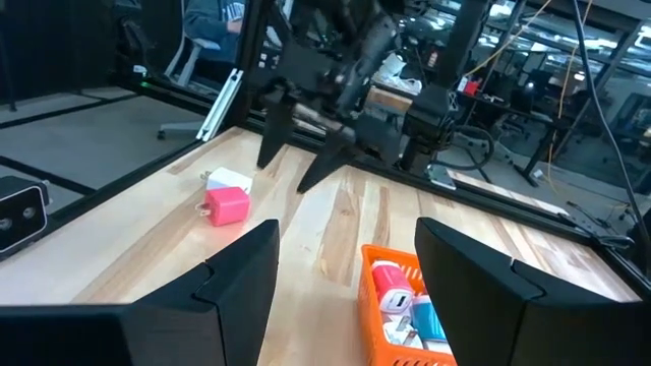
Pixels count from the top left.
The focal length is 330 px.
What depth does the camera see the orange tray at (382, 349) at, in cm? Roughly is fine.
The depth is 24 centimeters.

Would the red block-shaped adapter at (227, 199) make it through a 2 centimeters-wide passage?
Nope.

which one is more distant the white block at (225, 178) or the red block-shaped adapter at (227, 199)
Probably the white block.

